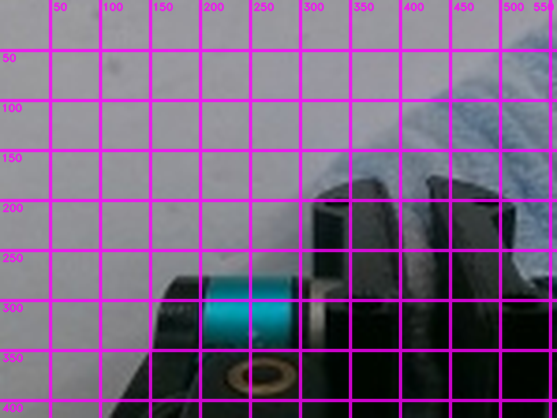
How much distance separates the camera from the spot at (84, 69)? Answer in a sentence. Its depth is about 13.7cm.
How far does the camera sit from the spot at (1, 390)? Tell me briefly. About 10.8cm.
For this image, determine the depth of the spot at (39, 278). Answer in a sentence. Its depth is about 11.7cm.
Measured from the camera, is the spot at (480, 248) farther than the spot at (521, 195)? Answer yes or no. No.
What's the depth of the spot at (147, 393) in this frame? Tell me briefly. 7.6cm from the camera.
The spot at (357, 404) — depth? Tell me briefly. About 7.7cm from the camera.
